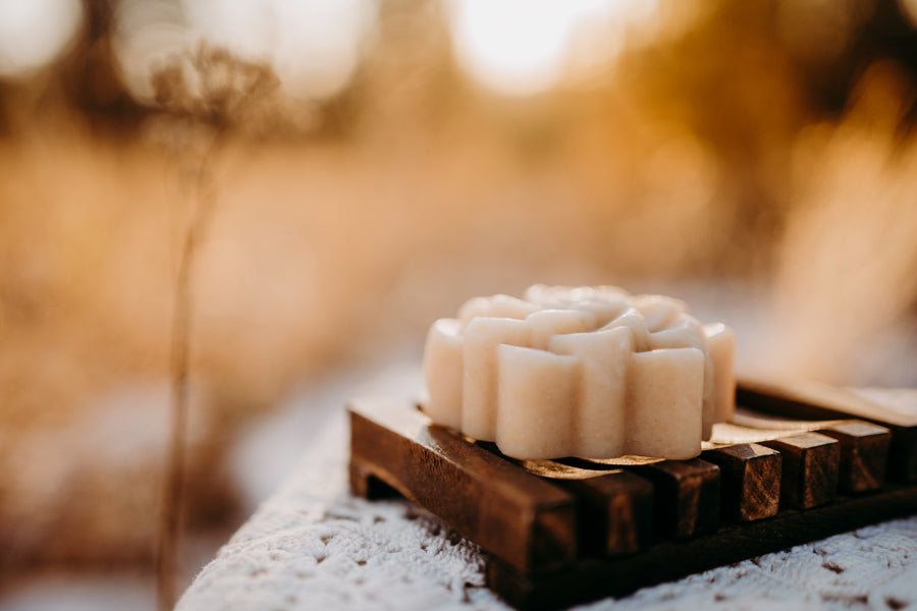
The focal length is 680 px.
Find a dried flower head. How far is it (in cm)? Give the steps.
Position in the image: (228, 94)
Endpoints: (153, 73), (314, 118)
Apparent size = sqrt((314 - 153)**2 + (118 - 73)**2) = 167 px
True size ~ 6.2 cm
Depth = focal length * true size / apparent size = 680 * 6.2 / 167 = 25.2 cm
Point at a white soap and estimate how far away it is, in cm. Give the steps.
Position in the image: (580, 374)
Endpoints: (424, 368), (733, 380)
Apparent size = sqrt((733 - 424)**2 + (380 - 368)**2) = 309 px
True size ~ 6.9 cm
Depth = focal length * true size / apparent size = 680 * 6.9 / 309 = 15.2 cm
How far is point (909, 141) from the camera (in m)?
0.360
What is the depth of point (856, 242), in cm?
36.0
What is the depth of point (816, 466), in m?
0.154
